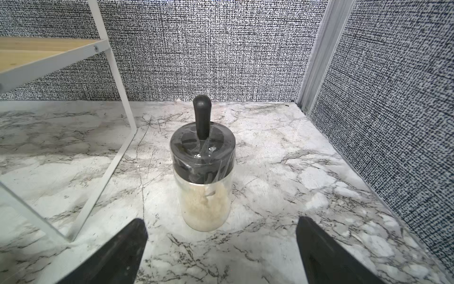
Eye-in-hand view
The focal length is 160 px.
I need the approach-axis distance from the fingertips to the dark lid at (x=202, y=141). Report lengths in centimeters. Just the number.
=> 6.4
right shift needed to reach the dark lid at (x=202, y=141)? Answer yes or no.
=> no
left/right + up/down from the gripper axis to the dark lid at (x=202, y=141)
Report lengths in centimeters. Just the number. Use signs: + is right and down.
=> (-1.8, -2.1)
